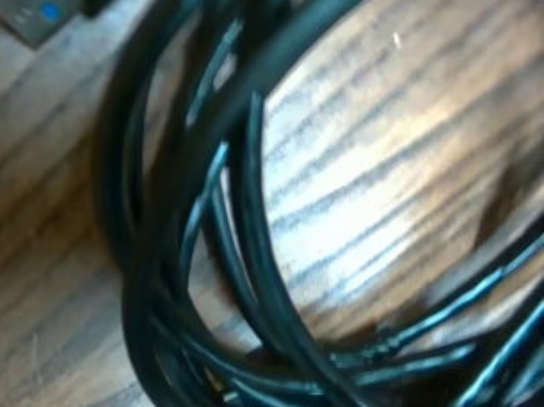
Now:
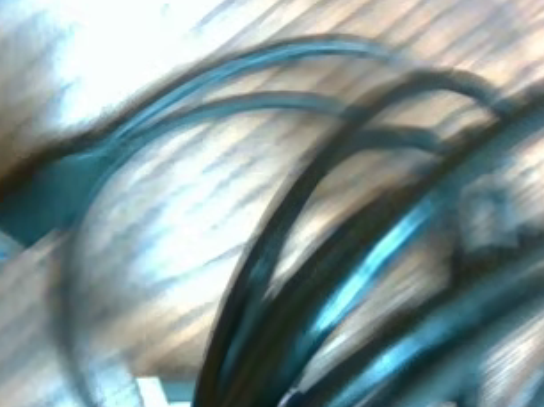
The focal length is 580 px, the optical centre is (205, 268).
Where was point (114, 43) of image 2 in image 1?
out of view
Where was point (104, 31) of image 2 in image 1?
out of view
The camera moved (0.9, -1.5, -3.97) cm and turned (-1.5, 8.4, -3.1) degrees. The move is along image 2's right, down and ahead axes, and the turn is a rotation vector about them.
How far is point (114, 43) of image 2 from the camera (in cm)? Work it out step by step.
Same point in image 1: out of view, so can't triangulate
Depth by eye ≈ 13.5 cm
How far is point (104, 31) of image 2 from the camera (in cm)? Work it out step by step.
Same point in image 1: out of view, so can't triangulate
Depth by eye ≈ 13.4 cm
